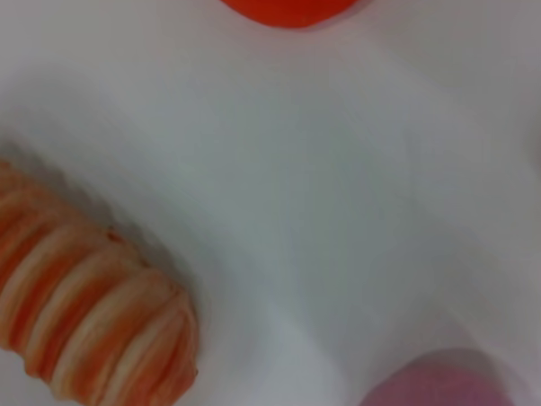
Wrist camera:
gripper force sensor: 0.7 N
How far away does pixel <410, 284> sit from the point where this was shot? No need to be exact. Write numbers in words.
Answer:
twenty-one centimetres
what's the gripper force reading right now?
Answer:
0.7 N
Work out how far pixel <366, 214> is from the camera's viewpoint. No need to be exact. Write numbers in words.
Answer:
twenty-two centimetres
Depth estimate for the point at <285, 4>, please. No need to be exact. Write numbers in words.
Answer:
twenty-two centimetres
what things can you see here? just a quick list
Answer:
a striped pastry-like item, a red rounded thing, a pink rounded thing, a white surface
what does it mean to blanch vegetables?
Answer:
boil them briefly, then cool in ice water
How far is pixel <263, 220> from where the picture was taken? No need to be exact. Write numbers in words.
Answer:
twenty-three centimetres
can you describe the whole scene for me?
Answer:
it's a slightly blurry close-up looking down at a pale, whitish surface with soft shadows. a few colourful items sit around the edges, all partly cut off by the frame, and the middle is empty.
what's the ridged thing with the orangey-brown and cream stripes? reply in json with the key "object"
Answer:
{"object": "pastry"}
